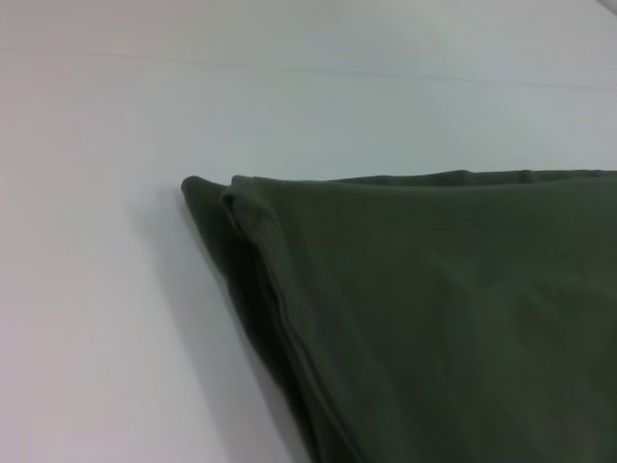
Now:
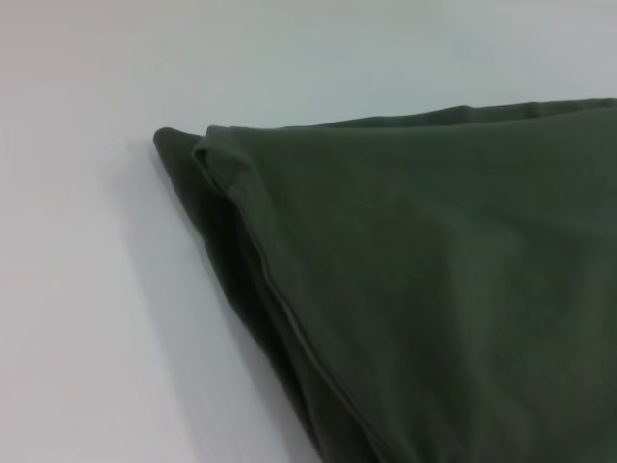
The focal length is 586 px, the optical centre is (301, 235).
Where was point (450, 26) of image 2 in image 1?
[425, 105]
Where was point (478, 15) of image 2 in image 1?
[452, 95]
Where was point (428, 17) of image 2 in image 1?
[403, 96]
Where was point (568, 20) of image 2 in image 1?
[538, 100]
